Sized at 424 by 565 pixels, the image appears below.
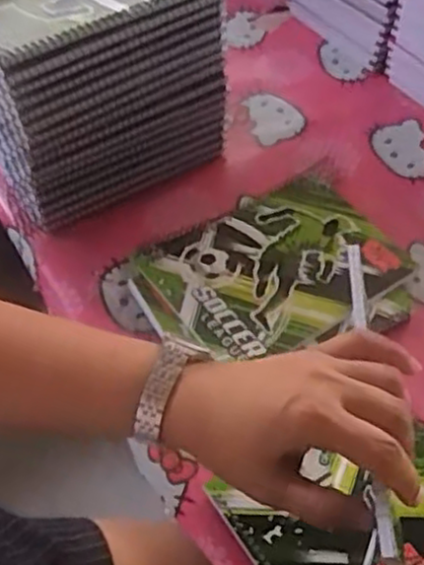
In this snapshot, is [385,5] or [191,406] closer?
[191,406]

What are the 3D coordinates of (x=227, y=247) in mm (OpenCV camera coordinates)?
(14, -29, 634)

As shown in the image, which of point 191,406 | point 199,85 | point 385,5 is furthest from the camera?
point 385,5

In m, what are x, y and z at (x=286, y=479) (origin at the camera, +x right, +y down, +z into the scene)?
(0.037, 0.099, 0.352)

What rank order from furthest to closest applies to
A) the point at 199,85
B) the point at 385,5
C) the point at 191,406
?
the point at 385,5
the point at 199,85
the point at 191,406

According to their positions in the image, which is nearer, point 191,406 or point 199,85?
point 191,406

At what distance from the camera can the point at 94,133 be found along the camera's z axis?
2.077ft

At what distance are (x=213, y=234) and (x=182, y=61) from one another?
148 mm

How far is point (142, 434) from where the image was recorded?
387 millimetres

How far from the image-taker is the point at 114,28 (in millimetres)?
565

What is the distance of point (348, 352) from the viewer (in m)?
0.39

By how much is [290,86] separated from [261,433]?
0.54m

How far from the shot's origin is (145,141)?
0.67m

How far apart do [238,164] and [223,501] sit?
1.178 feet

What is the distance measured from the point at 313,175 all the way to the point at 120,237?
193 mm

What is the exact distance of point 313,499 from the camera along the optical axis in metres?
0.35

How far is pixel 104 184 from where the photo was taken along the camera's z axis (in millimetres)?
669

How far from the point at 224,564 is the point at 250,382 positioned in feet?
0.60

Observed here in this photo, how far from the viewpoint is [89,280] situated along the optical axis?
643mm

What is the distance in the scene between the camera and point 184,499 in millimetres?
513

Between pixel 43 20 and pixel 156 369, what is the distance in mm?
315

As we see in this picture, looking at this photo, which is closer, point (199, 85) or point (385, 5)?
point (199, 85)

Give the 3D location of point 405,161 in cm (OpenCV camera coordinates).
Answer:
(19.5, -12.0, 73.1)
